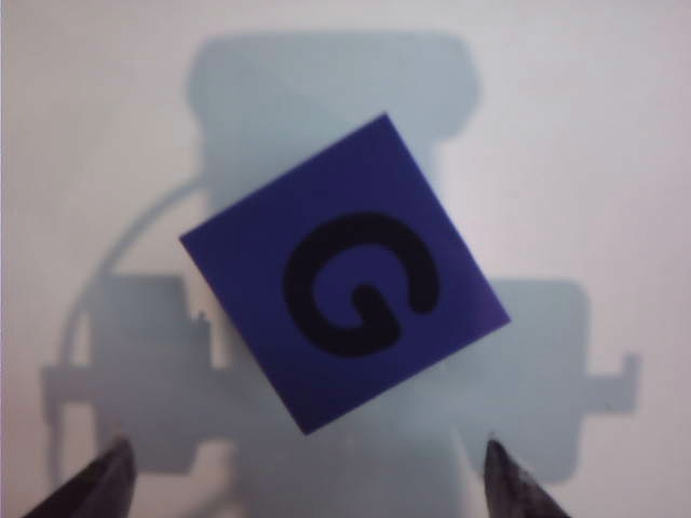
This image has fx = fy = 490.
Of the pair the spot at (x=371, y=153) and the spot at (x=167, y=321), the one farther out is the spot at (x=167, y=321).
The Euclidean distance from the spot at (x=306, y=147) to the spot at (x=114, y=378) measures 95 mm.
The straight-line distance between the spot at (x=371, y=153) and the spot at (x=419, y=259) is 24 mm.
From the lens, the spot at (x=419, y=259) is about 101 mm away.
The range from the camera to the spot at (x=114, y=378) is 157 mm.
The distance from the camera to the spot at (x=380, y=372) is 103 mm.
